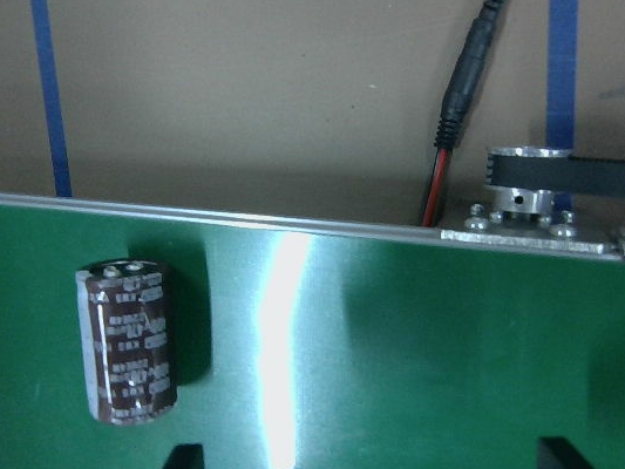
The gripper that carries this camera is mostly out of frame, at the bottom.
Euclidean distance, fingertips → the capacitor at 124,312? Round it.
4 inches, roughly.
